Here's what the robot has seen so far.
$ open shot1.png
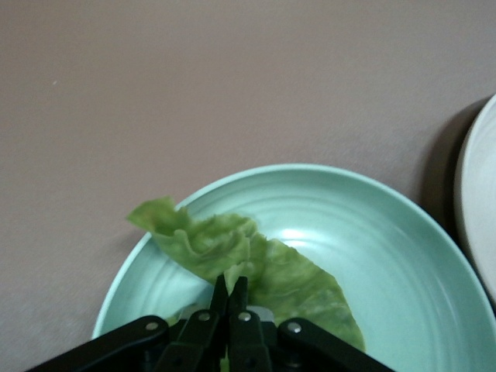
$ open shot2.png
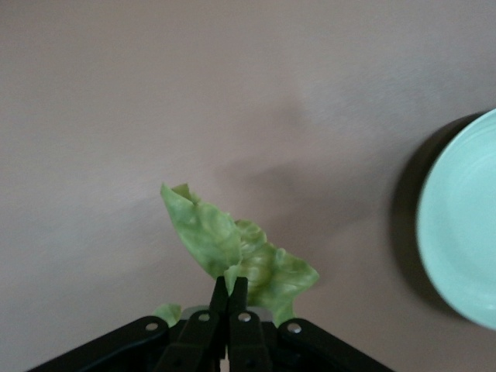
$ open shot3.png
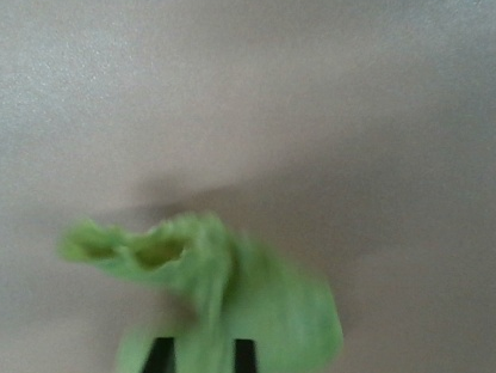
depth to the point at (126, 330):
253 millimeters
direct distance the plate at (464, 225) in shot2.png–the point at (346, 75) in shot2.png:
166 millimeters
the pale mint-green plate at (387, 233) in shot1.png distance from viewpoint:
159 millimeters
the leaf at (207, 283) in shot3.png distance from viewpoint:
215 millimeters
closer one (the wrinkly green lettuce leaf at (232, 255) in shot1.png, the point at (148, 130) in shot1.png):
The wrinkly green lettuce leaf at (232, 255) in shot1.png
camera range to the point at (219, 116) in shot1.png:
188 millimeters
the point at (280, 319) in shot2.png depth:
150 millimeters
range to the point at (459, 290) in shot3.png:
256 millimeters
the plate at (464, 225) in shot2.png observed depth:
259 millimeters
